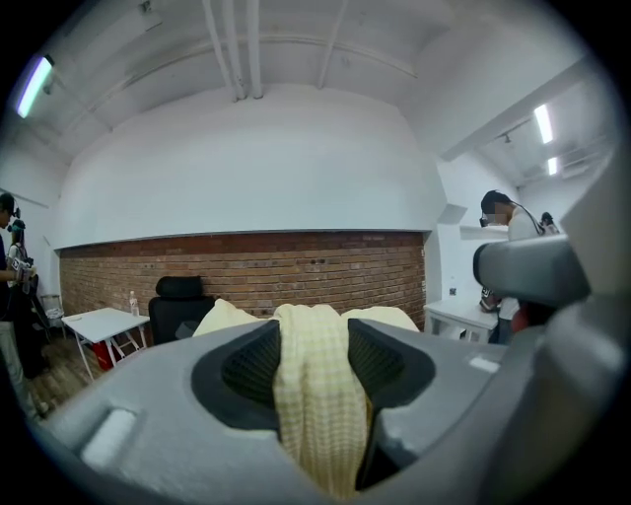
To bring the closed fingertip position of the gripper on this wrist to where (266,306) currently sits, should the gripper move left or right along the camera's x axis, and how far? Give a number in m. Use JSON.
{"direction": "left", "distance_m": 0.377}

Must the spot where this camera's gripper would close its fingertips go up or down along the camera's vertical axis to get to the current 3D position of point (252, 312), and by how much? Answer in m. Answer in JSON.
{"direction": "down", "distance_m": 0.405}

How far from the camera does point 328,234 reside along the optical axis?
3.812ft

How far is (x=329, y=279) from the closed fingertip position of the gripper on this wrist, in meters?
1.048

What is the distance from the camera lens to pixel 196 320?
2.702 ft

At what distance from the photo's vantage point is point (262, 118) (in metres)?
1.002

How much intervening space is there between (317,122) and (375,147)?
569mm

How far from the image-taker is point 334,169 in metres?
1.077

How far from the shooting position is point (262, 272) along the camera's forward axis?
105.4cm

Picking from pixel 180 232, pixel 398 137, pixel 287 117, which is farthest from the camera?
pixel 398 137

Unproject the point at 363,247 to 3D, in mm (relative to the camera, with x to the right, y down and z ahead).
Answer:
(392, -31, 1208)

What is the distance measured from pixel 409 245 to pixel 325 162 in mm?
1071

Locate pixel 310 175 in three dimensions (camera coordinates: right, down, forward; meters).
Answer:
(-0.046, -0.566, 1.038)

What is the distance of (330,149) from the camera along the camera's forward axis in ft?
3.559

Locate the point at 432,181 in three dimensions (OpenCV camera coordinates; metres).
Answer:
(1.100, -0.654, 1.127)

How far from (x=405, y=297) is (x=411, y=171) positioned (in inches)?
48.91

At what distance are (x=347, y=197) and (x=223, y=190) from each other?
914 mm

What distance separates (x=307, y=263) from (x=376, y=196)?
0.775 meters

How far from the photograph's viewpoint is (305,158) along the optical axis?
104.1 centimetres

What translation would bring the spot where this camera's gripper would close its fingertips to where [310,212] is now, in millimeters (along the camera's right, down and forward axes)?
(-52, -322, 911)

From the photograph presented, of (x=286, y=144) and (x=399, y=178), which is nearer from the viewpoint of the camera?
(x=286, y=144)

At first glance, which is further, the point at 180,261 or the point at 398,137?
the point at 398,137

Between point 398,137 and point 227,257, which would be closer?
point 227,257

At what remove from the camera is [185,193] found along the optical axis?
0.864 metres

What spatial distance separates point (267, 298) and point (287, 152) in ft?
3.693

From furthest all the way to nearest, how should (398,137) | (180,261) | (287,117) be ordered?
(398,137), (287,117), (180,261)

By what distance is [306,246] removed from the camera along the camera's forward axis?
112.5 centimetres
